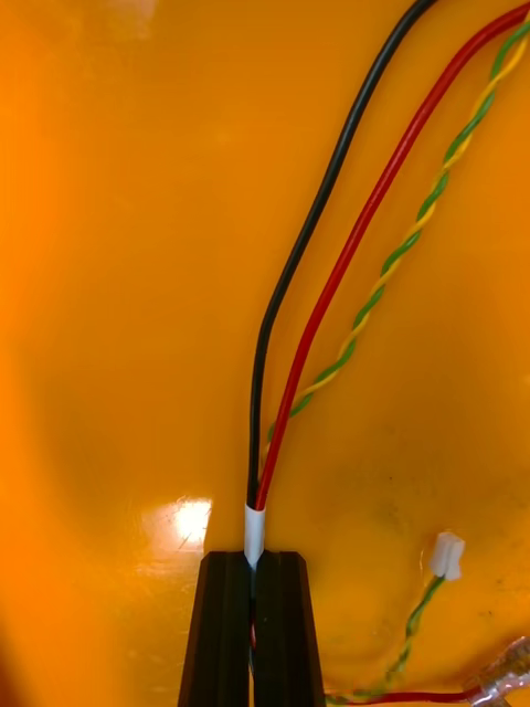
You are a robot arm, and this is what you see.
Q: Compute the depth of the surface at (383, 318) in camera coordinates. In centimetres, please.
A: 7.9 centimetres
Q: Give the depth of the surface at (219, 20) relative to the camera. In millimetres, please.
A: 64 millimetres
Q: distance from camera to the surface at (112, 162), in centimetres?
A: 7.1 centimetres
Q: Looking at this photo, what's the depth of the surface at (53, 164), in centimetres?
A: 7.2 centimetres
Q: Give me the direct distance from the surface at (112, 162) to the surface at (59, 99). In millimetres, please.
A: 12 millimetres
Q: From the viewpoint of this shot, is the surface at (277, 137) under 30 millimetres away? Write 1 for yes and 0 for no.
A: 0
